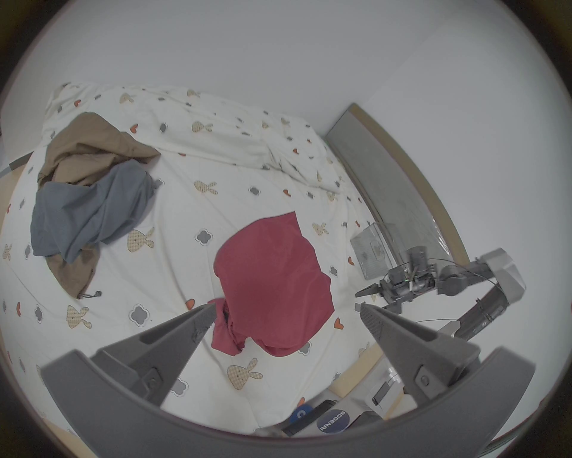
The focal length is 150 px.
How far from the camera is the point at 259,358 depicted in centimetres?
30.3

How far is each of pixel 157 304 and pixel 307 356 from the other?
0.40 metres

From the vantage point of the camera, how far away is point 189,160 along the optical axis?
18.76 inches

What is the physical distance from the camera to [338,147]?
1222 mm

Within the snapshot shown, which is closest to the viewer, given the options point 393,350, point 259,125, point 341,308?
point 393,350

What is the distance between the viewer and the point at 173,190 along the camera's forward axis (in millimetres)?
394

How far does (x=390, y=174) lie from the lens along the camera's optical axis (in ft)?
2.91

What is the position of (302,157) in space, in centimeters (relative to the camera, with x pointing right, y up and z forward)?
(8.4, 36.5, 74.1)

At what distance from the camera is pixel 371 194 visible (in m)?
1.02

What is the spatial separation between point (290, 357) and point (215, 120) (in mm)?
883

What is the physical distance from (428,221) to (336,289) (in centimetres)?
74.3

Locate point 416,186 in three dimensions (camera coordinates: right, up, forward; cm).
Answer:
(82.1, 27.1, 76.9)

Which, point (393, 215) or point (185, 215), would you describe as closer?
point (185, 215)

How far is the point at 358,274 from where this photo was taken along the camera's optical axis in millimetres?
621

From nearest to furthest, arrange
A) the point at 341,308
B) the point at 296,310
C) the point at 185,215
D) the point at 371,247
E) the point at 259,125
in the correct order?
the point at 296,310, the point at 185,215, the point at 341,308, the point at 371,247, the point at 259,125

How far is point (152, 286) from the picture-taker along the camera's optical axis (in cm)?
26.6

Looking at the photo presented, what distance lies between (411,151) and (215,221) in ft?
4.21

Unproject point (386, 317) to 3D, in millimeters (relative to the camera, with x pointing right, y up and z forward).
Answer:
(53, -46, 65)

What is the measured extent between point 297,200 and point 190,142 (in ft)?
1.61

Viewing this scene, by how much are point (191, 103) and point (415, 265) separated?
1077 millimetres

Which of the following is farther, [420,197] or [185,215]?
[420,197]

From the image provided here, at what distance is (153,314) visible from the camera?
240 mm
